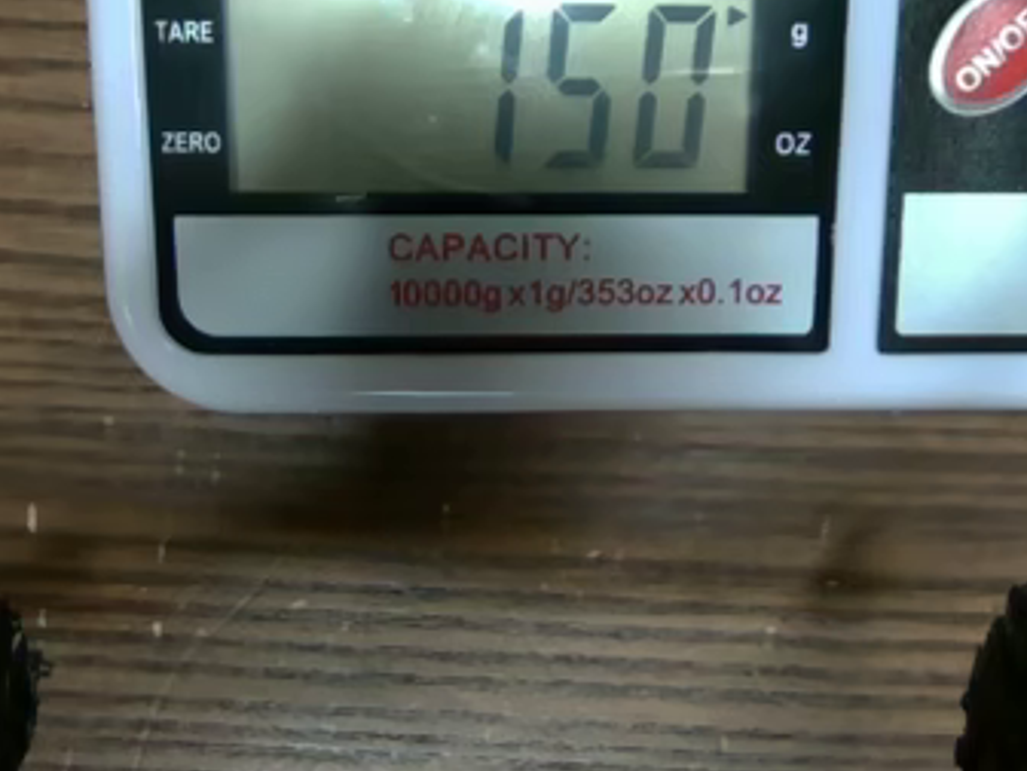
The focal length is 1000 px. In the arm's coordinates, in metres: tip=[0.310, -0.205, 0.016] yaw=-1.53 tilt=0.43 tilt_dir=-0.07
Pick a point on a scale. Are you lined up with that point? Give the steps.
Scale: at (897, 81)
Going straight down, the gripper lands at: (499, 585)
Gap right in the picture ≈ 0.038 m
Gap up in the picture ≈ 0.056 m
Picture right, in the arm's axes = (cos(yaw), sin(yaw)) = (cos(-1.53), sin(-1.53)) = (0.041, -0.999)
Picture up, in the arm's axes = (-sin(yaw), cos(yaw)) = (0.999, 0.041)
Move = gap right × picture right + gap up × picture up = 0.038 × (0.041, -0.999) + 0.056 × (0.999, 0.041) = (0.058, -0.036) m
New position = tip + move = (0.310, -0.205) + (0.058, -0.036) = (0.368, -0.241) m
Length of the move = √(0.058² + (-0.036)²) = 0.068 m
Lined up (within 0.02 m)? 0.068 ≥ 0.02, so no
